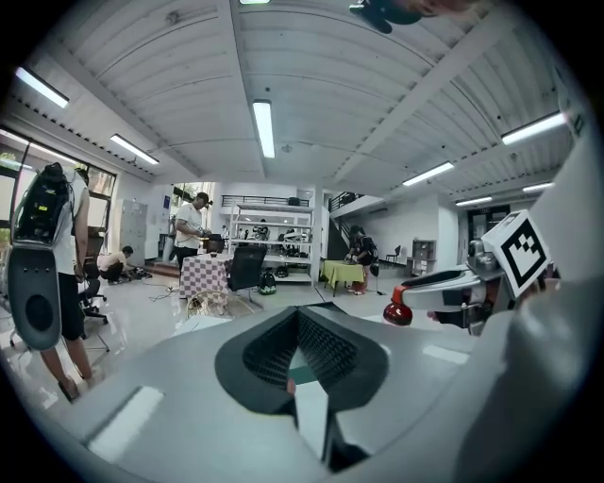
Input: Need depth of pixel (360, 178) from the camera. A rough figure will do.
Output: 3.6 m
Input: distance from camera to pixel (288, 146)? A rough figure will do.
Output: 2.0 m
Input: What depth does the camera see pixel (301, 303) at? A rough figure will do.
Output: 2.4 m
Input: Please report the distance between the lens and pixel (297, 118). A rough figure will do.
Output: 1.8 m
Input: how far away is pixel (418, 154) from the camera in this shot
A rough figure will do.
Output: 2.1 m
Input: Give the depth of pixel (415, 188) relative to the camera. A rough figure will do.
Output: 3.5 m
